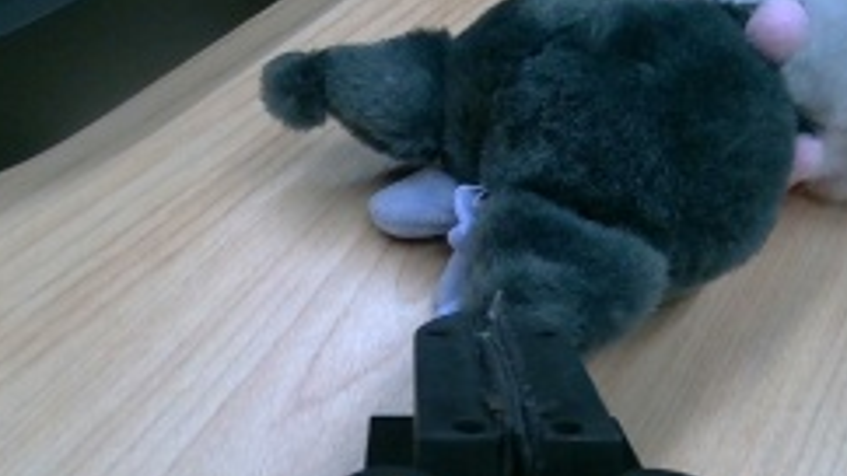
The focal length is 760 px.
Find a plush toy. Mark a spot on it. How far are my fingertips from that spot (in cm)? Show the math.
Where the fingertips would meet: at (474, 383), depth ≈ 11.4 cm
Plush toy: at (593, 120), depth ≈ 12.3 cm
Ahead = object depth − fingertip depth = 12.3 − 11.4 = 0.9 cm
Right of the fingertips ≈ 2.0 cm
Down from the fingertips ≈ -4.2 cm
Distance = √(ahead² + right² + down²) = √(0.9² + 2.0² + (-4.2)²) = 4.7 cm
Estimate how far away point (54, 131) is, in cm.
18.0
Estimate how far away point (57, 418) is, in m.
0.141
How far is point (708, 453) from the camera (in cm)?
13.8
